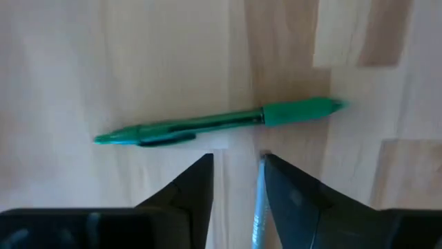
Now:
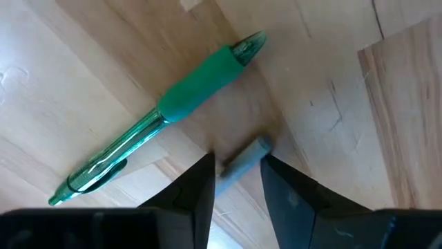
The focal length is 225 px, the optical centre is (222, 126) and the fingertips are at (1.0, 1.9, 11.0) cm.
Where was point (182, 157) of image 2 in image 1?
[236, 155]
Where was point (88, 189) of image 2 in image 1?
[147, 143]
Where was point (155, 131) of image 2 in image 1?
[234, 124]
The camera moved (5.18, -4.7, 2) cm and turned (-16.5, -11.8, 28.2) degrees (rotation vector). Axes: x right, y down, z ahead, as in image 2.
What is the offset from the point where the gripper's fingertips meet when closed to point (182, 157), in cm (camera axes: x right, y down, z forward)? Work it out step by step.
Match in image 1: (236, 155)
Lens distortion: small
Without the rotation = (236, 155) rotated by (16.5, 11.8, -28.2) degrees = (279, 70)
Parallax in x = 279 - 182 = 97 px
Pixels from centre = 279 - 222 = 57 px
Depth = (focal length × move right - pixels from centre × move ahead) / parallax = (225 × 5.18 - 57 × 2) / 97 = (1165.5 - 114) / 97 = 1051.5 / 97 = 10.8 cm
Right of the camera = (x - centre x) × depth / focal length = (182 - 222) × 10.8 / 225 = -1.9 cm
Down from the camera = (y - centre y) × depth / focal length = (157 - 126) × 10.8 / 225 = 1.5 cm
From the fingertips = (right, down, depth) - fingertips = (-1.9, 1.5, 10.8) - (1.0, 1.9, 11.0) = (-2.9, -0.4, -0.2) cm
If I closed now, would that point be between the fingertips? maybe
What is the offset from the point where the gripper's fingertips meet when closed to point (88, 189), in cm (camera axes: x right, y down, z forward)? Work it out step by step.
Match in image 1: (147, 143)
Lens distortion: small
Without the rotation = (147, 143) rotated by (16.5, 11.8, -28.2) degrees = (195, 102)
Parallax in x = 195 - 88 = 107 px
Pixels from centre = 195 - 222 = -27 px
Depth = (focal length × move right - pixels from centre × move ahead) / parallax = (225 × 5.18 - (-27) × 2) / 107 = (1165.5 - (-54)) / 107 = 1219.5 / 107 = 11.4 cm
Right of the camera ≈ -6.9 cm
Down from the camera ≈ 3.3 cm
From the fingertips = (right, down, depth) - fingertips = (-6.9, 3.3, 11.4) - (1.0, 1.9, 11.0) = (-7.9, 1.4, 0.4) cm
If I closed now, would that point be between the fingertips? no
